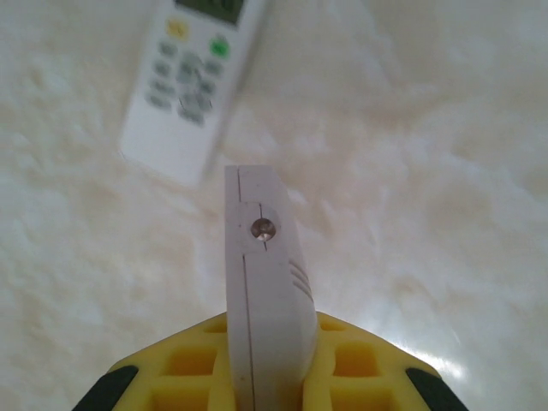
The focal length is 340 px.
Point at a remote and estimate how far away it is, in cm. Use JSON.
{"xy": [193, 82], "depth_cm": 18.0}
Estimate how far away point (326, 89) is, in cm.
18.1
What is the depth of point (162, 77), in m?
0.18
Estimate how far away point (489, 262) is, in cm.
17.8
